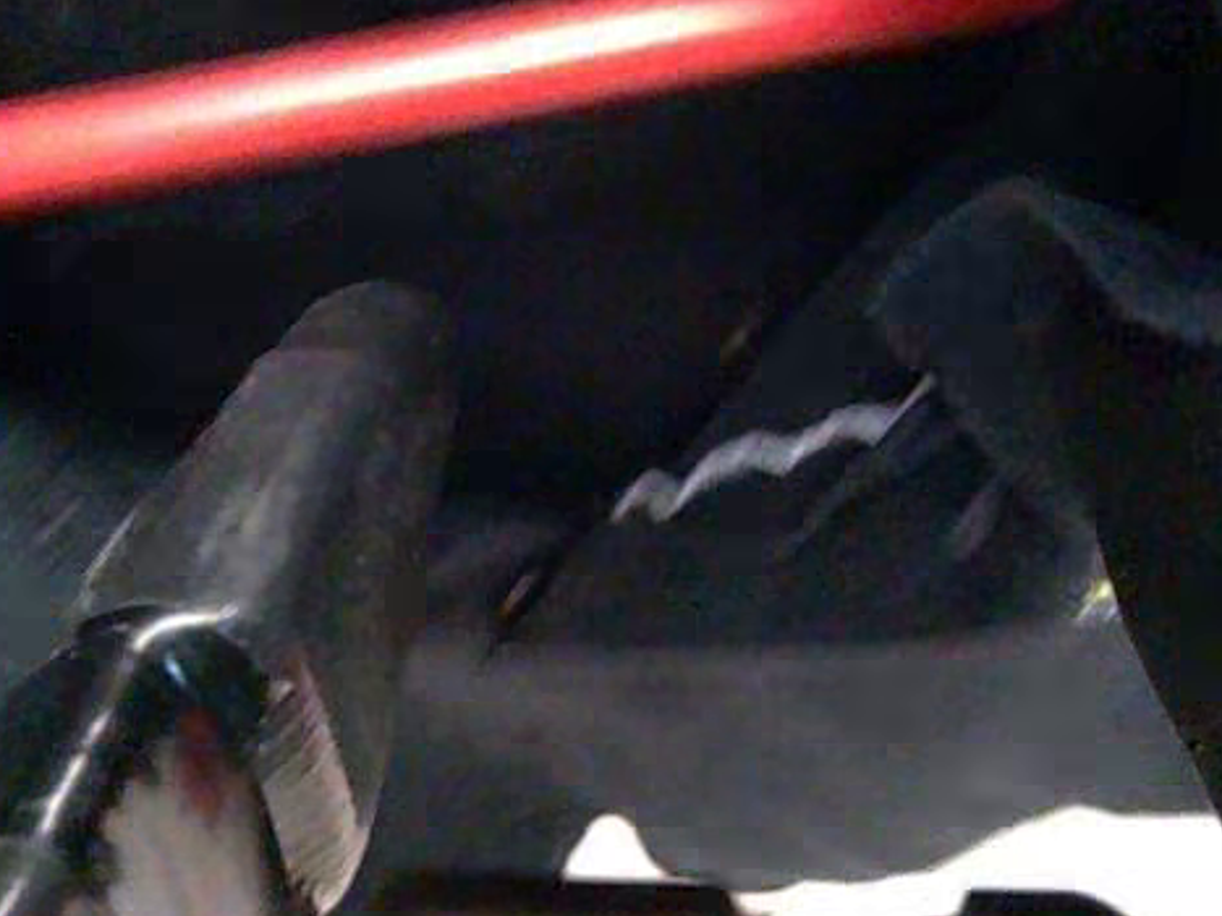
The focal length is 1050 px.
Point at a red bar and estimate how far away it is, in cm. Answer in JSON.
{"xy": [351, 92], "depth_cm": 10.1}
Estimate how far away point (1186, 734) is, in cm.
7.4
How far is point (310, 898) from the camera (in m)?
0.065
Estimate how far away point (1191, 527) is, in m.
0.071
